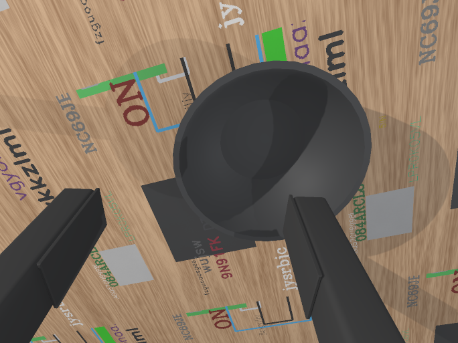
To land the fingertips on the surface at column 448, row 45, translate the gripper 12.2 cm to the right, 5.3 cm up and 7.1 cm forward.
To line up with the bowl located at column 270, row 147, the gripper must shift right.
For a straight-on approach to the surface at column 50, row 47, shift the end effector 8.0 cm to the left and 5.2 cm up.
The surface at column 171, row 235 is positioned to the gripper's left.
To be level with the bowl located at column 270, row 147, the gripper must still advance 6.6 cm.
